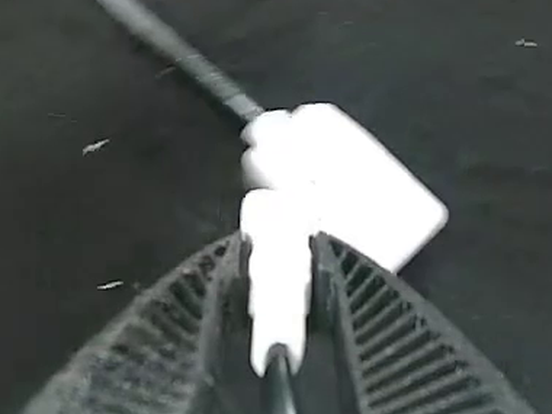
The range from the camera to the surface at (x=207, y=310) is 107 mm.
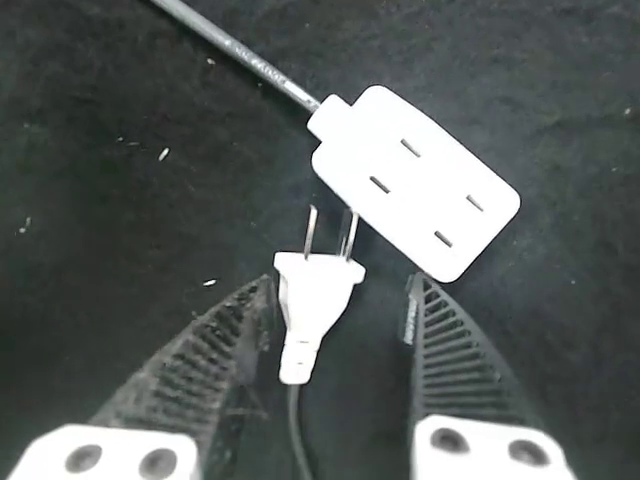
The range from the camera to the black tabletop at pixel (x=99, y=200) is 138 mm.
